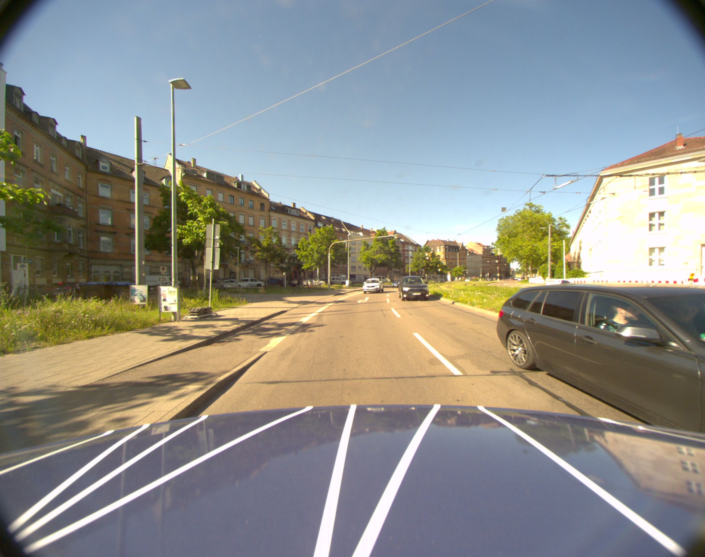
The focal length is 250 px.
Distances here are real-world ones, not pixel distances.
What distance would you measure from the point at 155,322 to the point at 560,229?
6676 centimetres

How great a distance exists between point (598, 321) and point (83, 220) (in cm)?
4647

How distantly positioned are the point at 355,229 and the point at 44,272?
64.6 metres

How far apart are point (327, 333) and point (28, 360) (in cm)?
628

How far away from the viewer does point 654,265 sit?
24.8 meters

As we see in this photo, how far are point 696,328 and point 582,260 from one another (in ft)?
203

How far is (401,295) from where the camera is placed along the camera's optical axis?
56.3 ft

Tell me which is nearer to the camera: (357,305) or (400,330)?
(400,330)

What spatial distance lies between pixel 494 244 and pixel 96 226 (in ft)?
228

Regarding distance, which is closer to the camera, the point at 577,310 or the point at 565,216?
the point at 577,310

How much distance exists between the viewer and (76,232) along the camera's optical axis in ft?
89.6

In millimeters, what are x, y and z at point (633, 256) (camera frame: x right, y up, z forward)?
(28895, 2509, 25602)

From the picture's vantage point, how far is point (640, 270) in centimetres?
2528

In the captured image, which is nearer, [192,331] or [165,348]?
[165,348]

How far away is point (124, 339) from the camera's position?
6.68 metres

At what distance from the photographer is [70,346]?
5.76 m

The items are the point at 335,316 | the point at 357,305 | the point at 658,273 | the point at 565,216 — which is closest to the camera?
the point at 335,316

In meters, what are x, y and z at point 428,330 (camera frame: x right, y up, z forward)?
(2.34, -1.53, 7.78)

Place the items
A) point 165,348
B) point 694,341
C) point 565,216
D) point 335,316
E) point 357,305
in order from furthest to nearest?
point 565,216 > point 357,305 > point 335,316 > point 165,348 > point 694,341

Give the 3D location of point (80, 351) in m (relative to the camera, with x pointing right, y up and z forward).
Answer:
(-6.07, -1.56, 5.49)

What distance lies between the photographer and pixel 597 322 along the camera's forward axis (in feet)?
10.3

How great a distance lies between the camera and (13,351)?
203 inches

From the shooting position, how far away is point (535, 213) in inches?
2016
